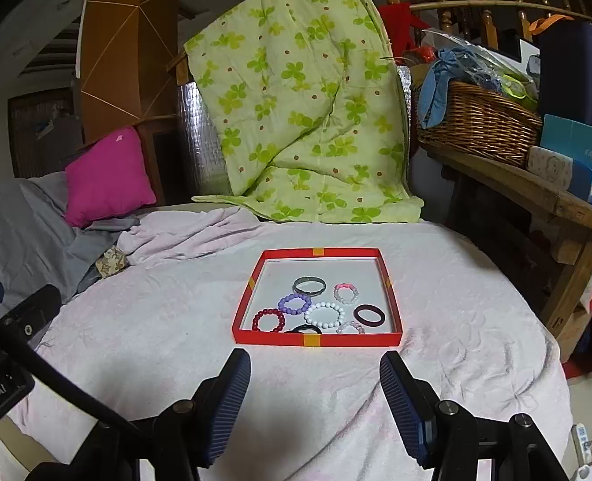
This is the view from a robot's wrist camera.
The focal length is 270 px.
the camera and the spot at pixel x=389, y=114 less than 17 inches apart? No.
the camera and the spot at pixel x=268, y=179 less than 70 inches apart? Yes.
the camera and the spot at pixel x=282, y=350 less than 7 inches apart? No.
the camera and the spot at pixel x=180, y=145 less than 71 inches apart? Yes.
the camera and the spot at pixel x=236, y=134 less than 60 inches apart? Yes.
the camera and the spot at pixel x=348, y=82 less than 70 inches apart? Yes.
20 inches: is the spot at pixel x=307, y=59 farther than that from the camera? Yes.
